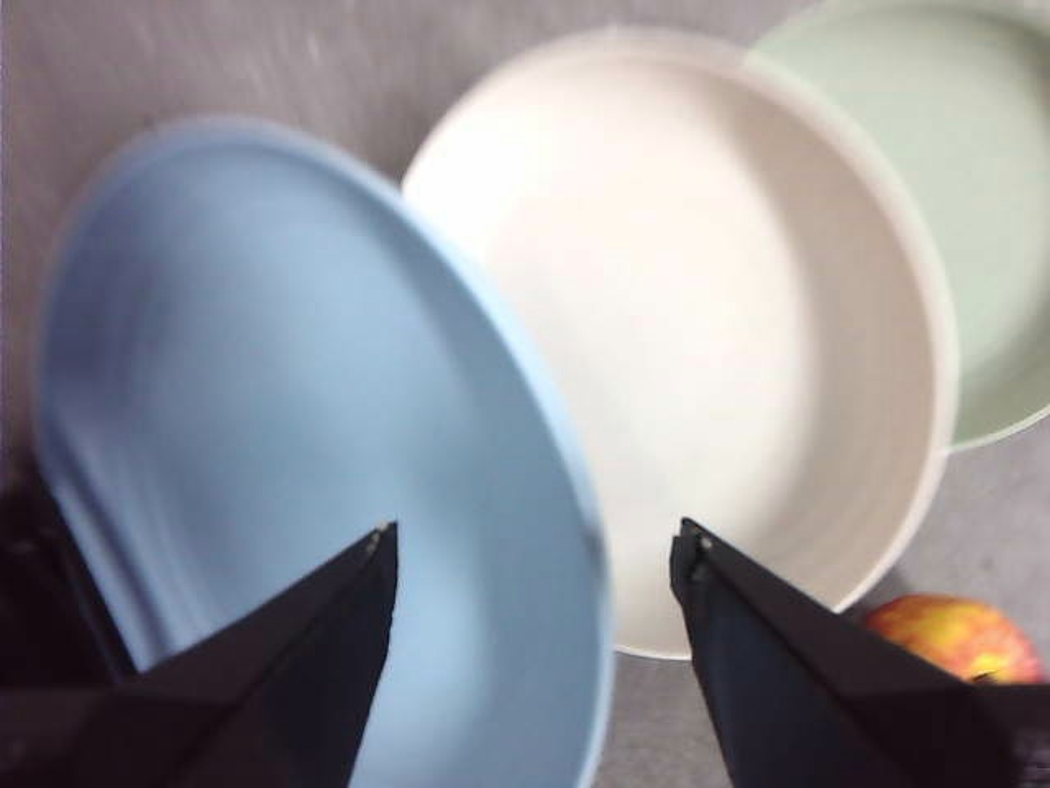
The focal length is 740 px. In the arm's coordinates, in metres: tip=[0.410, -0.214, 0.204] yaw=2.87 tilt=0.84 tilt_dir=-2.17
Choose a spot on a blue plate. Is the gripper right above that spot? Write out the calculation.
Blue plate: at (279, 378)
Where the gripper would land: (437, 608)
Gap right in the image ≈ -0.049 m
Gap up in the image ≈ 0.060 m
Image right, in the arm's axes = (cos(yaw), sin(yaw)) = (cos(2.87), sin(2.87)) = (-0.963, 0.268)
Image up, in the arm's axes = (-sin(yaw), cos(yaw)) = (-0.268, -0.963)
Move = gap right * image right + gap up * image up = -0.049 * (-0.963, 0.268) + 0.060 * (-0.268, -0.963) = (0.031, -0.071) m
Target = tip + move = (0.410, -0.214) + (0.031, -0.071) = (0.441, -0.285) m
Distance to move = sqrt(0.031^2 + (-0.071)^2) = 0.077 m
Lined up (within 0.02 m)? 0.077 >= 0.02, so no
